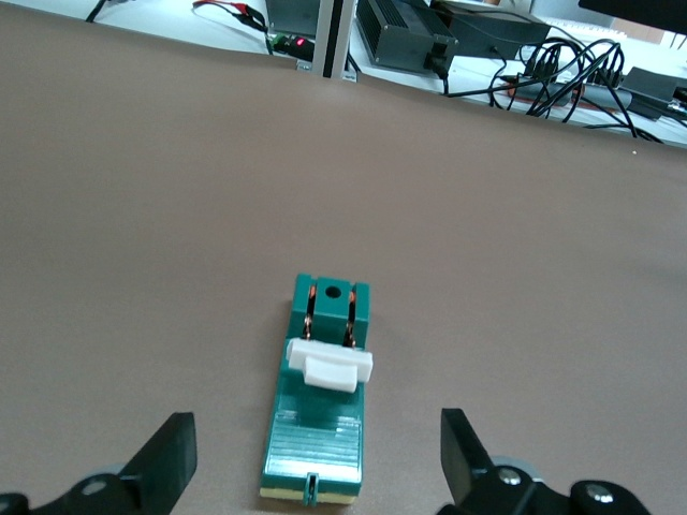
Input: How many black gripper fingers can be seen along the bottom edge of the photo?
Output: Two black gripper fingers are visible.
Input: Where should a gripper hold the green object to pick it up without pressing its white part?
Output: By the sides of its green body.
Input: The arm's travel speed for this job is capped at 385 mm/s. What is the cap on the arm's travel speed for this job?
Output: 385 mm/s
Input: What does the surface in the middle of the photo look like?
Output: It is a plain, smooth, brownish-grey surface.
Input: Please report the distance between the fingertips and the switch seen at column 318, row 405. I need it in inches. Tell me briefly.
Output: The gap is 1.0 in.
